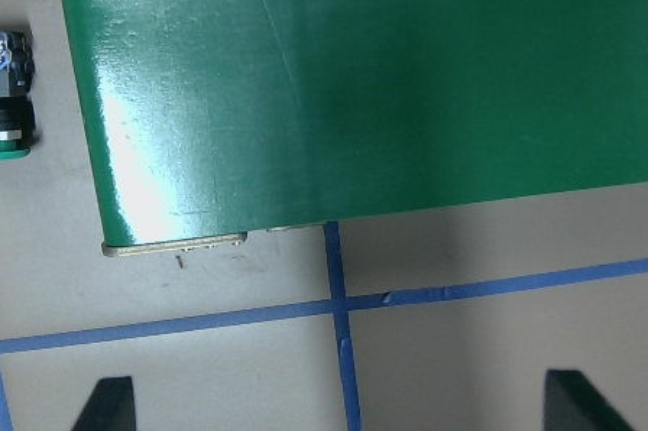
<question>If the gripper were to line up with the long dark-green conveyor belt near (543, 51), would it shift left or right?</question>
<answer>right</answer>
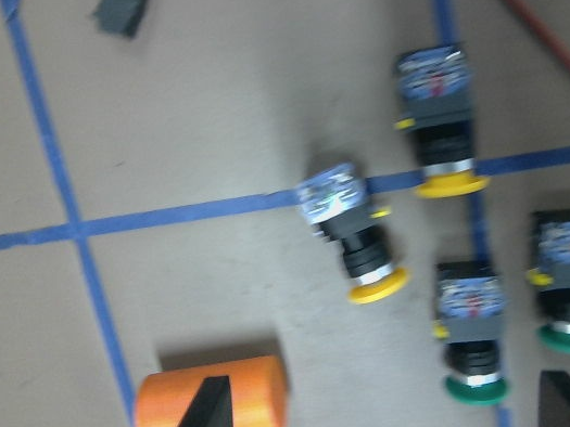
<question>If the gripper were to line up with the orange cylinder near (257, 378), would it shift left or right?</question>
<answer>left</answer>
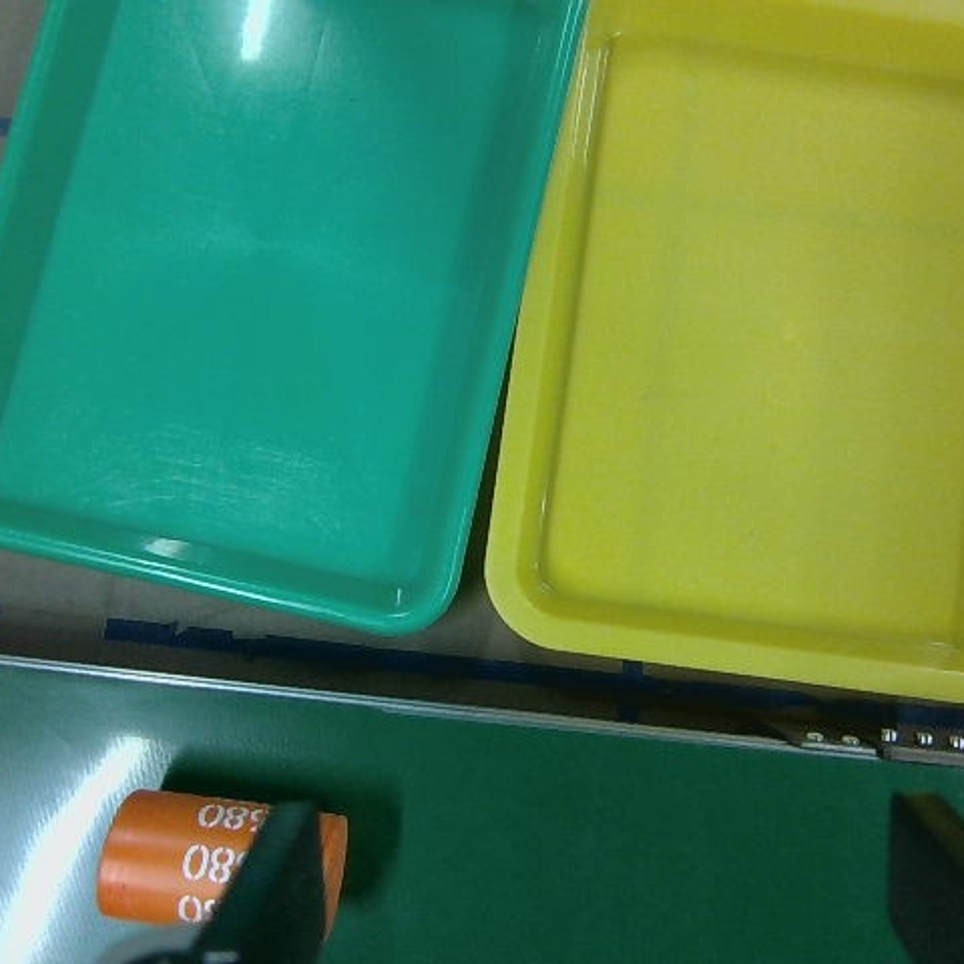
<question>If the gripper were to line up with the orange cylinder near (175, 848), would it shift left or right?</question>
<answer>left</answer>
